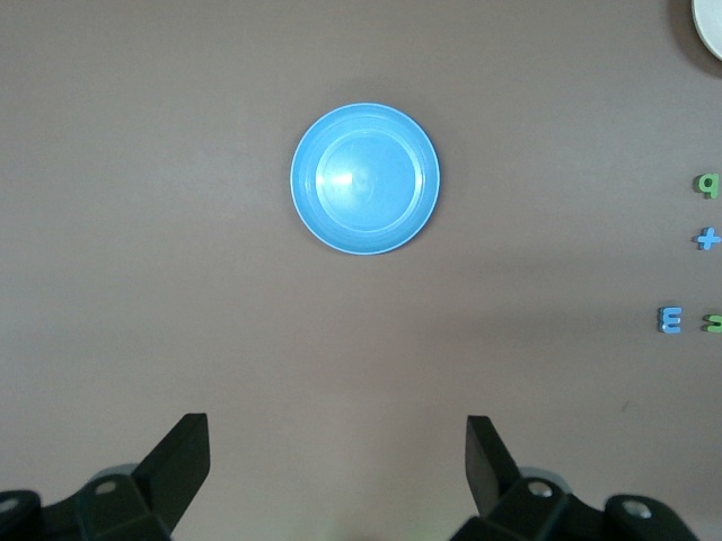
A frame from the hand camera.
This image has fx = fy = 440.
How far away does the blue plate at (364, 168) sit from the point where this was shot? 60.0 centimetres
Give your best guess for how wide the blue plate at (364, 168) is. 19.9 centimetres
